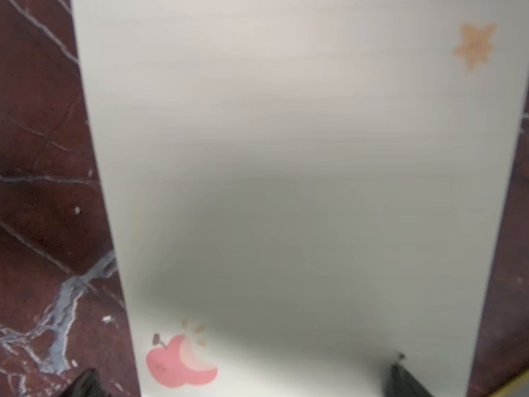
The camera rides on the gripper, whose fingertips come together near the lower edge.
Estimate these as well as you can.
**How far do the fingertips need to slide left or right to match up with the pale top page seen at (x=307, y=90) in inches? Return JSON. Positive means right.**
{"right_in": 0.6}

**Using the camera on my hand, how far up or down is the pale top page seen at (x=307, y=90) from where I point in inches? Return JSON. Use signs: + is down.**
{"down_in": -2.7}

